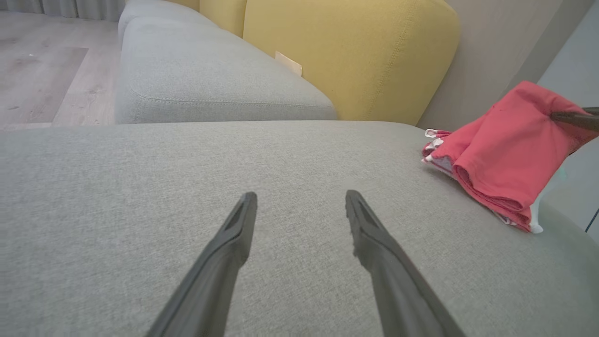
1. Need depth of the yellow back cushion at (351,56) from the camera. Tell me briefly.
Depth: 697 millimetres.
2. Between the spot at (522,276) and the spot at (93,309), what's closest to the camera? Answer in a sentence.
The spot at (93,309) is the nearer one.
3. Need depth of the spot at (278,229) from the camera. Tell me briefly.
Approximately 186 millimetres.
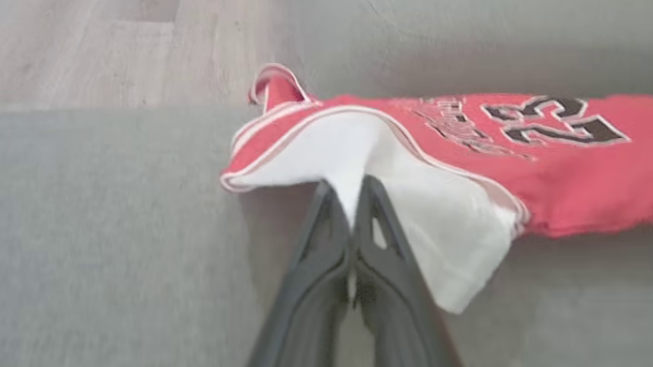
4. Need depth of the spot at (182,138) from the camera. Tell me briefly.
Depth: 300 millimetres.
5. Between the spot at (647,192) and the spot at (76,186), what's closest to the camera? Answer in a sentence.
The spot at (647,192) is the nearer one.
6. Need depth of the spot at (276,53) from the camera. Tell me briefly.
Approximately 1039 millimetres.
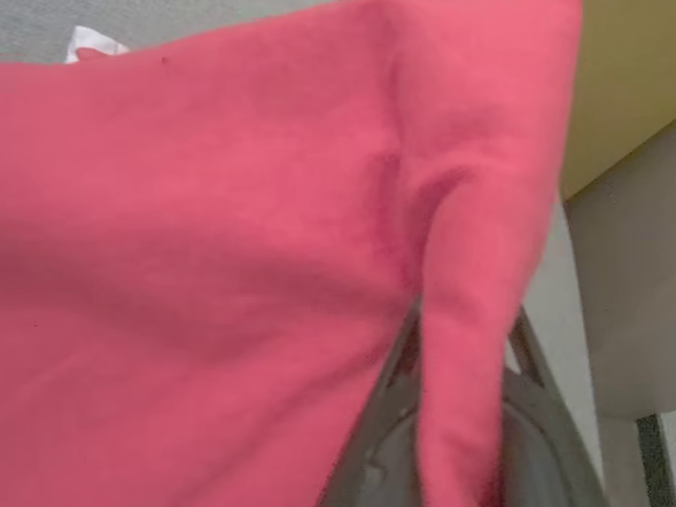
7. Need depth of the spot at (113,422) from the camera. Tell me briefly.
Depth: 122 millimetres.
8. Between the spot at (623,30) and the spot at (255,6), what's closest to the camera? Answer in a sentence.
The spot at (255,6) is the nearer one.
9. Need depth of the spot at (43,436) from the camera. Tell me briefly.
Approximately 126 millimetres.
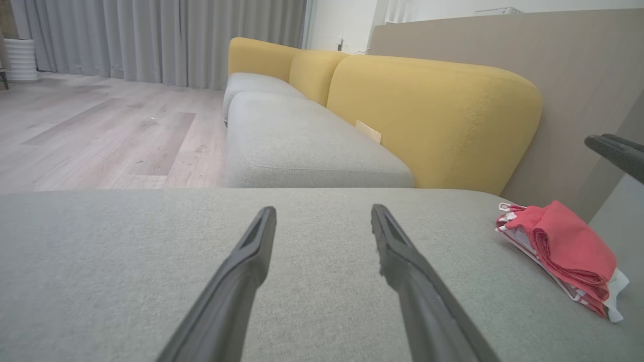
10. Need depth of the rounded yellow fabric backrest at (433,115) from the camera. Tell me briefly.
Depth: 788 millimetres.
11. Between the spot at (167,55) and the spot at (574,187), what's closest to the camera? Answer in a sentence.
The spot at (574,187) is the nearer one.
12. Need depth of the spot at (507,168) from the camera. Tell me briefly.
Approximately 779 millimetres.
